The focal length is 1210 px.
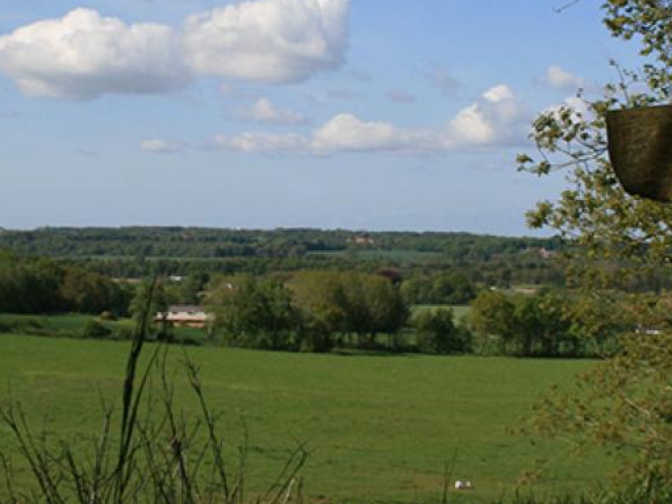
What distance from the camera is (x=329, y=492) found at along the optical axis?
29093 millimetres

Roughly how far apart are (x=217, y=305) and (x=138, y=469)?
2334mm

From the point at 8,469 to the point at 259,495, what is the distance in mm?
914

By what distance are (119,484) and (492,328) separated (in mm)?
48097

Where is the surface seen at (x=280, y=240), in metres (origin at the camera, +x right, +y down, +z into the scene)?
(-2.58, -0.56, 56.26)

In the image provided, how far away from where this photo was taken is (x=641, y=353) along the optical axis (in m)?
12.6

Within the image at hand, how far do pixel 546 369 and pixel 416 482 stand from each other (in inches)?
899

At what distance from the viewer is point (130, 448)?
3.51m

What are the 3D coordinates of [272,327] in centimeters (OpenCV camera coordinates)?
(-310, 366, 5924)

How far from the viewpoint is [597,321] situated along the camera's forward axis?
13060 millimetres

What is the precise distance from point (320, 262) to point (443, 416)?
34.2m

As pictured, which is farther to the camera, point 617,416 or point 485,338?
point 485,338

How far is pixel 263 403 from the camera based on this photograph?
177ft

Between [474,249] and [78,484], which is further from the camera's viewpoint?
[474,249]

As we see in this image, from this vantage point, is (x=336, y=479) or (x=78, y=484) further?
(x=336, y=479)

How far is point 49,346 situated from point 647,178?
7078 cm

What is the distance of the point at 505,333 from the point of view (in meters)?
52.3

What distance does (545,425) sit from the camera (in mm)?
13506

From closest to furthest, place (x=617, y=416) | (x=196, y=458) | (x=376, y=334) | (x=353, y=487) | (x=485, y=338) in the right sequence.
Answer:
1. (x=196, y=458)
2. (x=617, y=416)
3. (x=353, y=487)
4. (x=485, y=338)
5. (x=376, y=334)

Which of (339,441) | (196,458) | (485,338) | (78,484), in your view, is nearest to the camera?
(78,484)

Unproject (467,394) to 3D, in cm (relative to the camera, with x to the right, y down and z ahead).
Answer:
(607, 654, 5603)

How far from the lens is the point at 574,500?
4570 millimetres

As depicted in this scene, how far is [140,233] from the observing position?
74872 millimetres
